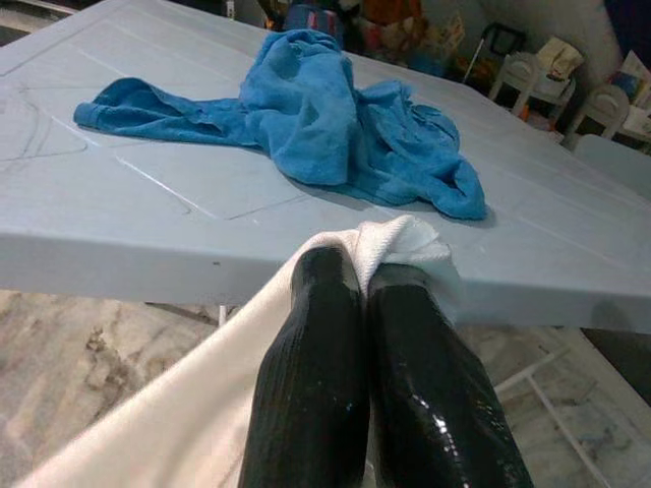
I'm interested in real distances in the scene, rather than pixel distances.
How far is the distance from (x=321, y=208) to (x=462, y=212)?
0.393 ft

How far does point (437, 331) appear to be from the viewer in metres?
0.06

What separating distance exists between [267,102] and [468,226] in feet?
0.65

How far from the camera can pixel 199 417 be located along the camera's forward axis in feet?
0.31

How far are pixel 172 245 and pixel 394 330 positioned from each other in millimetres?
198

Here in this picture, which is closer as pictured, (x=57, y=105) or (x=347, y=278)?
(x=347, y=278)

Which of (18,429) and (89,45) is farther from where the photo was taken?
(18,429)

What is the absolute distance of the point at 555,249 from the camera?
1.173ft

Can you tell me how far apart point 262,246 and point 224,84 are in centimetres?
32.3

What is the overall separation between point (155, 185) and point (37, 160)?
0.07 meters

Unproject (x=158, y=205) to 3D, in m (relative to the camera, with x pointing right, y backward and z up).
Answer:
(-0.107, -0.259, 0.023)

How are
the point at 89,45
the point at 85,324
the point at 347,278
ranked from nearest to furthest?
the point at 347,278 → the point at 89,45 → the point at 85,324

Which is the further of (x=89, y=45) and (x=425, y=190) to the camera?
(x=89, y=45)

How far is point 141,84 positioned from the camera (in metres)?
0.34

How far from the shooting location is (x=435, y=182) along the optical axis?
1.145ft

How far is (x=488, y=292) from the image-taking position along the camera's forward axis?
288 millimetres

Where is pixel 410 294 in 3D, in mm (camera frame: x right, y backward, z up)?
(15, -73, -9)

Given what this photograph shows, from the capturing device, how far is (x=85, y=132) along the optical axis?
30.5 centimetres

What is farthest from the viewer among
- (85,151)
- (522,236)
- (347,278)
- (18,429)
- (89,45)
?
(18,429)

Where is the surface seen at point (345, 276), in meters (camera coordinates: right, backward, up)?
(0.004, -0.083, -0.007)

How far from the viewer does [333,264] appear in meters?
0.09

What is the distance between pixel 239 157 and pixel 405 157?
14.8cm

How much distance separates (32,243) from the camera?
216mm
